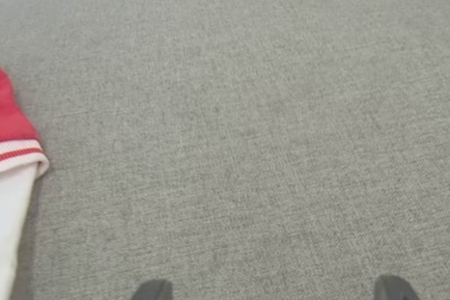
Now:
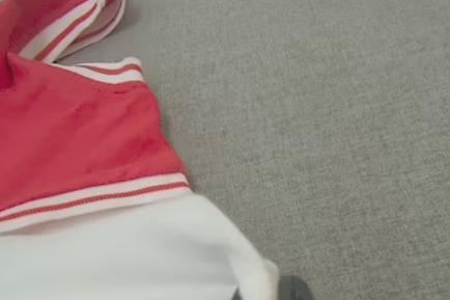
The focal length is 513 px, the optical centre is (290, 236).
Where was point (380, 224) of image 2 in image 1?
[379, 194]
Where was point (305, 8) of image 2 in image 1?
[286, 6]
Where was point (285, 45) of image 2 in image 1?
[270, 36]
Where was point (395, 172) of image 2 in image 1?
[390, 150]
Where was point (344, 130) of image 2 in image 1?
[337, 111]
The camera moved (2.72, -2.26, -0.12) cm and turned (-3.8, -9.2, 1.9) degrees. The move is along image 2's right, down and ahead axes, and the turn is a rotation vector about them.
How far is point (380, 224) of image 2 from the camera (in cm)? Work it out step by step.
Match in image 1: (379, 194)
Lens distortion: small
Corrected for the turn = (379, 194) rotated by (3.8, 9.2, -1.9) degrees = (466, 152)
Shift in x = 466 − 380 = 86 px
Pixels from centre = 466 − 290 = 176 px
Depth = (focal length × move right − pixels from centre × move ahead) ÷ shift = (513 × 2.72 − 176 × (-0.12)) ÷ 86 = (1395.36 − (-21.12)) ÷ 86 = 1416.48 ÷ 86 = 16.5 cm
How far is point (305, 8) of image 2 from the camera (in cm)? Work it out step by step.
Match in image 1: (286, 6)
Lens distortion: small
Corrected for the turn = (286, 6) rotated by (3.8, 9.2, -1.9) degrees = (362, -40)
Shift in x = 362 − 305 = 57 px
Pixels from centre = 362 − 290 = 72 px
Depth = (focal length × move right − pixels from centre × move ahead) ÷ shift = (513 × 2.72 − 72 × (-0.12)) ÷ 57 = (1395.36 − (-8.64)) ÷ 57 = 1404 ÷ 57 = 24.6 cm
